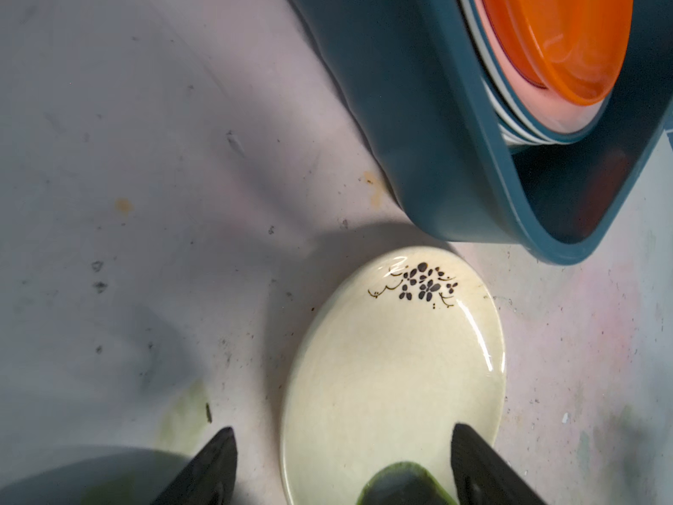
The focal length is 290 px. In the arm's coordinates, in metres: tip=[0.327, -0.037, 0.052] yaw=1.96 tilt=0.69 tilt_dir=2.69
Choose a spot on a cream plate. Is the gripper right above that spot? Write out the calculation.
Cream plate: pixel (398, 370)
Where the gripper would land: (298, 399)
Offset right in the image ~ 0.063 m
Offset up in the image ~ -0.003 m
Image right, in the arm's axes = (cos(yaw), sin(yaw)) = (cos(1.96), sin(1.96)) = (-0.379, 0.925)
Image up, in the arm's axes = (-sin(yaw), cos(yaw)) = (-0.925, -0.379)
Move = offset right * image right + offset up * image up = 0.063 * (-0.379, 0.925) + (-0.003) * (-0.925, -0.379) = (-0.021, 0.059) m
New position = tip + move = (0.327, -0.037) + (-0.021, 0.059) = (0.306, 0.022) m
Distance to move = sqrt((-0.021)**2 + 0.059**2) = 0.063 m
Lined up (within 0.02 m)? 0.063 >= 0.02, so no
